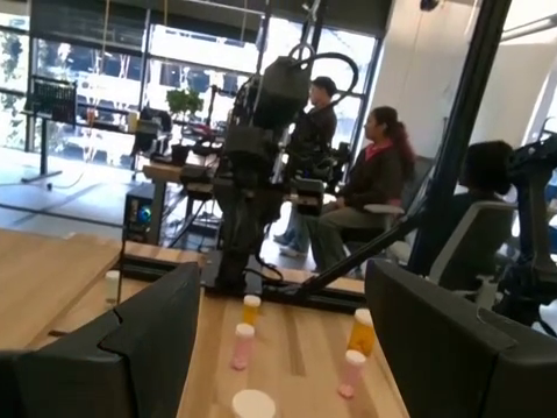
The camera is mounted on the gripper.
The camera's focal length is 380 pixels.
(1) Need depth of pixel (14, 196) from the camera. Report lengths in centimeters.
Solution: about 313.3 centimeters
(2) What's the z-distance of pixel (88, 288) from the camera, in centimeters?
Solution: about 39.5 centimeters
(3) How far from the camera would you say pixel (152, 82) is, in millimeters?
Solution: about 3810 millimeters
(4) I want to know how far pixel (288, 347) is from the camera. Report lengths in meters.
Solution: about 0.625 meters
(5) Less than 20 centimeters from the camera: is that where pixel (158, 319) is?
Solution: yes
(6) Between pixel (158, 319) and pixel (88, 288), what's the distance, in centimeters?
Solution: about 38.1 centimeters
